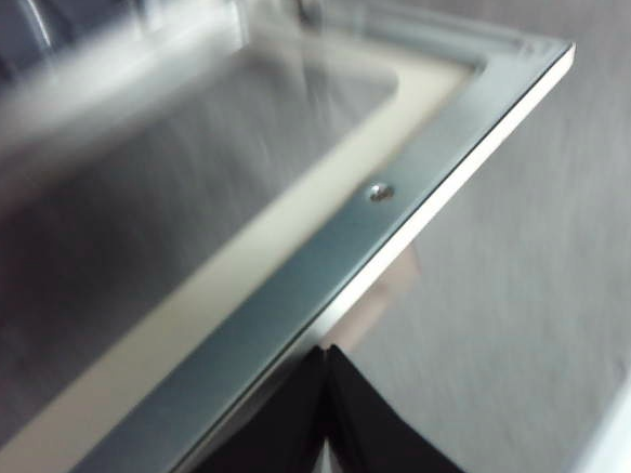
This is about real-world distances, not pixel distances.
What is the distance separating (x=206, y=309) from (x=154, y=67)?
0.603 ft

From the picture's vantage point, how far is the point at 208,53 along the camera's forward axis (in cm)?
27.5

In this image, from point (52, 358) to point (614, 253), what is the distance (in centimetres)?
33.8

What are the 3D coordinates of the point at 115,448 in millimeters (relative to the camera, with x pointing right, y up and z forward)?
(-42, -45, 105)

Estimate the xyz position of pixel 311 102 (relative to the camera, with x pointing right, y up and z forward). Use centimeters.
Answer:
(-0.3, 8.1, 29.8)

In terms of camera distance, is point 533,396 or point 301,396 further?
point 533,396

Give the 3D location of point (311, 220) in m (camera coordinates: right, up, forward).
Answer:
(-0.001, 0.005, 0.137)

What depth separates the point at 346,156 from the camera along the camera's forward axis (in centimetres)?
15.3

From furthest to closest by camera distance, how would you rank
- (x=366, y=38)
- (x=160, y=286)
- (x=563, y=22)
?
(x=563, y=22), (x=160, y=286), (x=366, y=38)

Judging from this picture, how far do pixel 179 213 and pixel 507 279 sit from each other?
198 mm

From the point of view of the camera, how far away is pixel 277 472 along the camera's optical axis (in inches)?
2.82

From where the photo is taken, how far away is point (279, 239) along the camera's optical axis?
135 millimetres

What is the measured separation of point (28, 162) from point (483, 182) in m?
0.258

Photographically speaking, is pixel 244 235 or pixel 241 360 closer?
pixel 241 360

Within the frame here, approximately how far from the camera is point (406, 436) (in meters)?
0.077

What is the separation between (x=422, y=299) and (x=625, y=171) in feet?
0.630

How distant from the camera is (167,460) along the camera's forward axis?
0.099 meters

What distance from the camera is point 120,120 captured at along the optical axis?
261 millimetres

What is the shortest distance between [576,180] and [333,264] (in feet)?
0.925

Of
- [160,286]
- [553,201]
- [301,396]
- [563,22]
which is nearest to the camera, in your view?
[301,396]

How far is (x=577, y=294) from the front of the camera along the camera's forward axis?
311mm

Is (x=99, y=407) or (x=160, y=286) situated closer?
(x=99, y=407)

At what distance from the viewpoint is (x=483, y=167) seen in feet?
1.047
